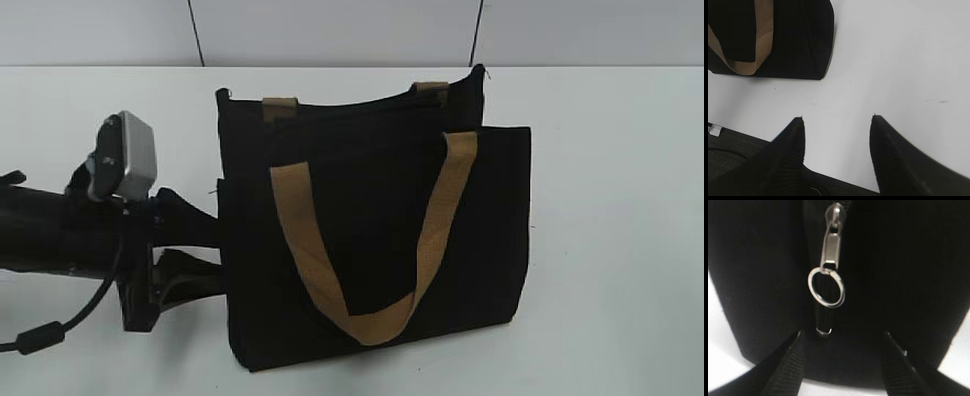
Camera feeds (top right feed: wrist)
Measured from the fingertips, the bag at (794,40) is 24.3 cm away.
